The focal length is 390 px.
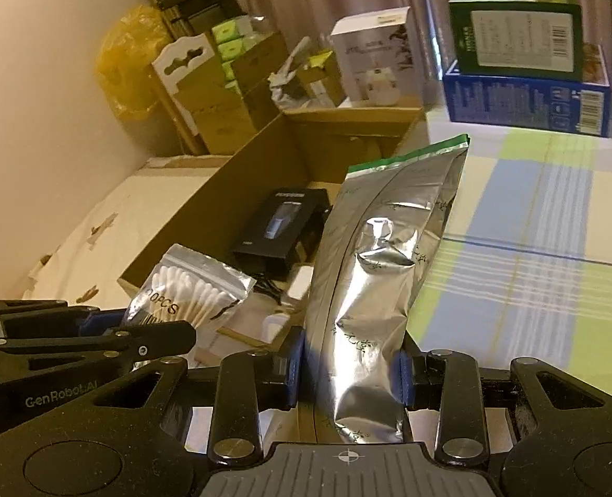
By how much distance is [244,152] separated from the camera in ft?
1.626

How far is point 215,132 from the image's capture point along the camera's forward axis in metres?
1.385

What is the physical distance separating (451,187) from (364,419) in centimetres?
8.9

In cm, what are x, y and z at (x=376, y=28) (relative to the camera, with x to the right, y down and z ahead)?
(11.0, -36.9, 57.2)

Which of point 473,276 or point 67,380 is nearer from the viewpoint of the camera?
point 67,380

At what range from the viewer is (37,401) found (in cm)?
10.8

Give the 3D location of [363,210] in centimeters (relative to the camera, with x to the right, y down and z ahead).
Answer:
(2.1, -1.4, 14.3)

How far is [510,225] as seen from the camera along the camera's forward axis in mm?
423

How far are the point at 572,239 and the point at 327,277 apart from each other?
15.10 inches

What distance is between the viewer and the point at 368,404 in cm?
10.2

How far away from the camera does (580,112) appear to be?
1.519ft

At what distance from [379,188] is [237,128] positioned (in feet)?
4.197

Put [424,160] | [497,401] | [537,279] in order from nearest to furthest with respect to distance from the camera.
[497,401] < [424,160] < [537,279]

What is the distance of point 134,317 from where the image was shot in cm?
21.1

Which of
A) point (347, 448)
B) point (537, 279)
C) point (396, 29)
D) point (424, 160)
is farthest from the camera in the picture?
point (396, 29)

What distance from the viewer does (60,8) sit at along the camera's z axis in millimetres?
1180

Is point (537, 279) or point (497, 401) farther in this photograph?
point (537, 279)

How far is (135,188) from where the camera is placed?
1.561 metres

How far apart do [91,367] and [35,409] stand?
1.17 inches

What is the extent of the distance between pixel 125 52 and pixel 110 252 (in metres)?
0.799

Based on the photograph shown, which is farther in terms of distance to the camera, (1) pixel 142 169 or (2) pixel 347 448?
(1) pixel 142 169

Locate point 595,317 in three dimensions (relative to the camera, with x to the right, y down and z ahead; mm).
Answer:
(281, 70, 301)

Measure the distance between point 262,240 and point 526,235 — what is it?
1.044 ft
